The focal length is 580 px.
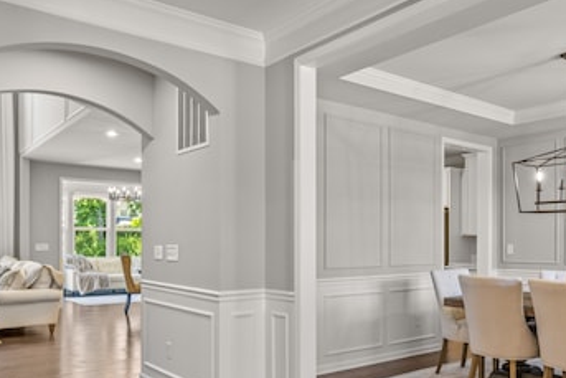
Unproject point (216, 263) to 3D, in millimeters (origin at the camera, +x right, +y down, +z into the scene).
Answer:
(-430, 501, 3886)

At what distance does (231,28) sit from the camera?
395 cm

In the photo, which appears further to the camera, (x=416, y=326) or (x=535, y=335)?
(x=416, y=326)

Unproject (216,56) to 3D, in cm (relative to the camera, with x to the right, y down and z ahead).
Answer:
(-41, -85, 396)

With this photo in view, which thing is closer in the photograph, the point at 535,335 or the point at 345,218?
the point at 535,335

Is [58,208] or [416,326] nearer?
[416,326]

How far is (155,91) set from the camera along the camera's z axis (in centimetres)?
490

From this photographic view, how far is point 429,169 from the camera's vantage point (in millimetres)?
6007

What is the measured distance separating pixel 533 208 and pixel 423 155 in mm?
1470

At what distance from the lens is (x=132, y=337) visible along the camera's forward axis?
23.7 ft

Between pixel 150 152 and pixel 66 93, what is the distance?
2.86ft

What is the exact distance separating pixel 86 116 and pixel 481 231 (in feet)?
16.0

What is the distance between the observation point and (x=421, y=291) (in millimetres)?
5827

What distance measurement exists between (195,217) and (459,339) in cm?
236

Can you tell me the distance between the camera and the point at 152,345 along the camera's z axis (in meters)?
4.74

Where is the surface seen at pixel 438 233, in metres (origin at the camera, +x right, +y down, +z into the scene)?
(1.66, 0.48, 6.02)

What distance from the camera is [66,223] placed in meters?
12.6

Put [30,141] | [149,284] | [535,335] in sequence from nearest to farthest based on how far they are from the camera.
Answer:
[535,335] → [149,284] → [30,141]

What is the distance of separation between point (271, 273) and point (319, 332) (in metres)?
1.38

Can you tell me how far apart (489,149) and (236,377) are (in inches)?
165

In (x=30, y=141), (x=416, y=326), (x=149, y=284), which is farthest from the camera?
(x=30, y=141)

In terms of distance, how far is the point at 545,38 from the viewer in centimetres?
391

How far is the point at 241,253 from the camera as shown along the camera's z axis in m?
3.92
